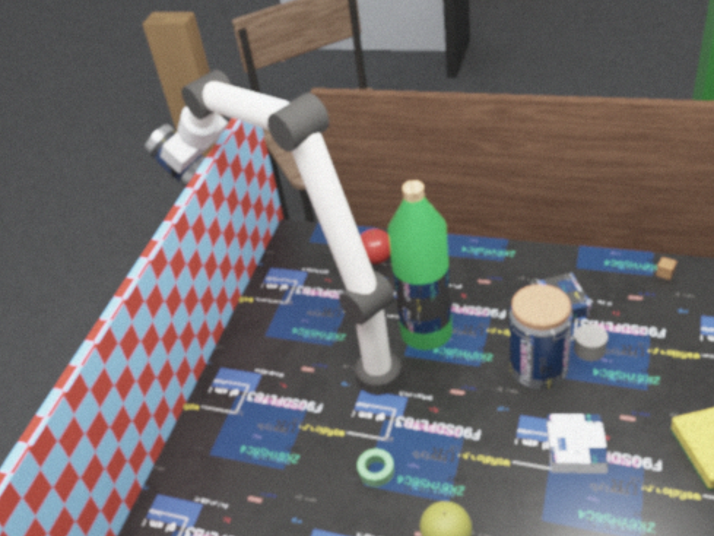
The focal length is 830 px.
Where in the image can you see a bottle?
[421,270]

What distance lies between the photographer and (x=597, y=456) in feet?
3.88

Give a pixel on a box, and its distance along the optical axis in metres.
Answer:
(577, 444), 1.201 metres

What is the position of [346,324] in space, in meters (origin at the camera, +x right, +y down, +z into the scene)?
(-0.019, 0.100, 1.460)

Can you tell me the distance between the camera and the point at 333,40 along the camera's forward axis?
2.77m

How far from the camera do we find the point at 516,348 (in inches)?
50.09

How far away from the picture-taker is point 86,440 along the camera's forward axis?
3.620ft

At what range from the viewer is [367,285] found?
3.946ft

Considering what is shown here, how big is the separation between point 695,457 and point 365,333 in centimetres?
48.7

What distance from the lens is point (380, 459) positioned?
1.24 meters

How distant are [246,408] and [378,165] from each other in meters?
0.78

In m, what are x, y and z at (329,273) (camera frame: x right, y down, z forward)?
(-0.053, 0.011, 1.561)

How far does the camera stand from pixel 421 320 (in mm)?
1348

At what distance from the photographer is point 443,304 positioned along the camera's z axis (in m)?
1.34

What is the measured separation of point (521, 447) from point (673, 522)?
22.0 cm
